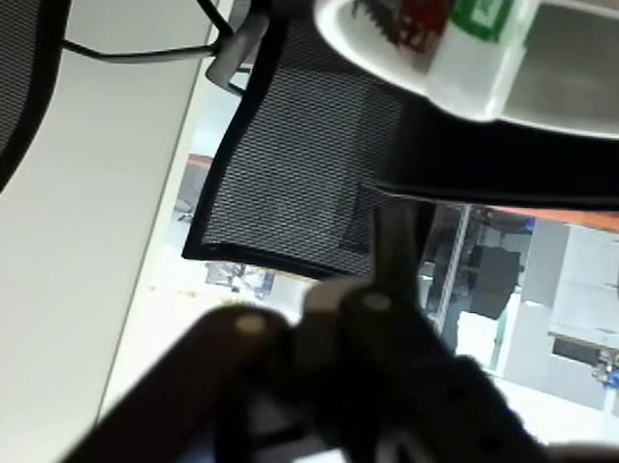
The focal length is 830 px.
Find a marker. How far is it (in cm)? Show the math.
Position in the image: (490, 19)
Edge pixels: (442, 36), (520, 65)
Span in the image = √((520 - 442)² + (65 - 36)²) = 83 px
Physical span ≈ 2.0 cm
Depth = focal length · physical span / span in the image = 830 · 2.0 / 83 = 20.0 cm
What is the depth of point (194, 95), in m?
2.477
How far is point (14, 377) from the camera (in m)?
2.084
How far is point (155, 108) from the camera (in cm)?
234.8
